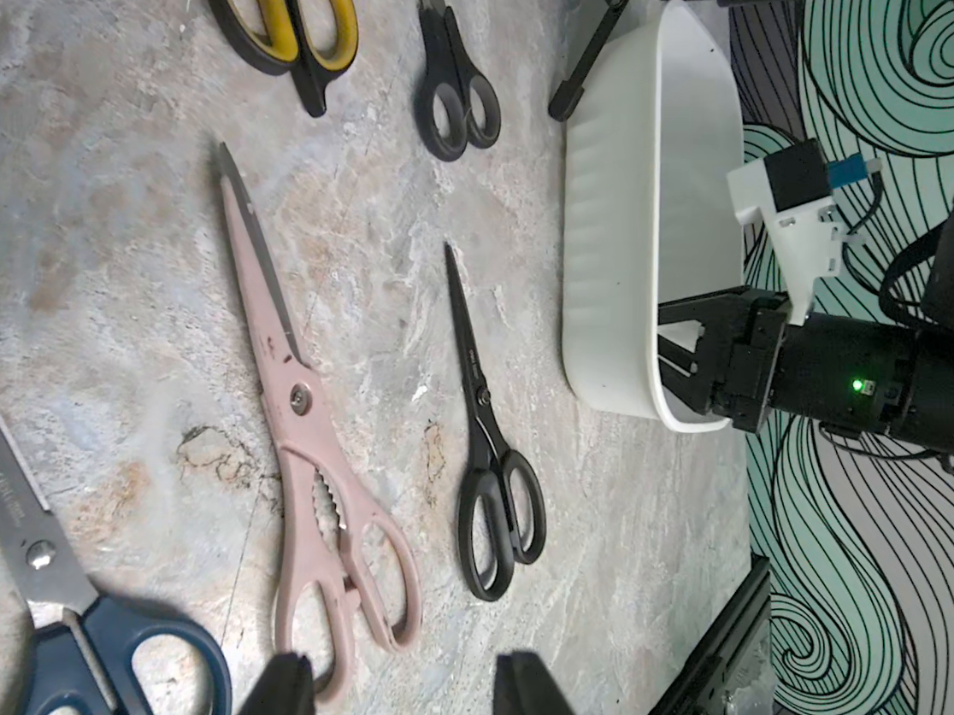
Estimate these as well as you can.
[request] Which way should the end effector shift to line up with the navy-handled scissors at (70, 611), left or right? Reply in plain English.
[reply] For the navy-handled scissors at (70, 611), it's left.
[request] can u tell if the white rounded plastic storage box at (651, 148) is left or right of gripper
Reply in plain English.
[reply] Right, that's it.
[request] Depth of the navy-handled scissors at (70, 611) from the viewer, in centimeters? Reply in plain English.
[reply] The navy-handled scissors at (70, 611) sit about 16.9 centimetres away.
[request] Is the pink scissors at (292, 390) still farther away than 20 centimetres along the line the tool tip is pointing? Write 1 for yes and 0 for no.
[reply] 0
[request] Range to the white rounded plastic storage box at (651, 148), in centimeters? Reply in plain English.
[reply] About 31.5 centimetres.
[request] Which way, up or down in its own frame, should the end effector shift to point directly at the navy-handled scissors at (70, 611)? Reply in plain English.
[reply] In the gripper frame, the vertical direction toward the navy-handled scissors at (70, 611) is down.
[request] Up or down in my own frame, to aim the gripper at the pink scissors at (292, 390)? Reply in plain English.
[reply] In the gripper frame, the vertical direction toward the pink scissors at (292, 390) is down.
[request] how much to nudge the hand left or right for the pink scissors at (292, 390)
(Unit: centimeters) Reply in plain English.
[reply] 4.2 centimetres left.
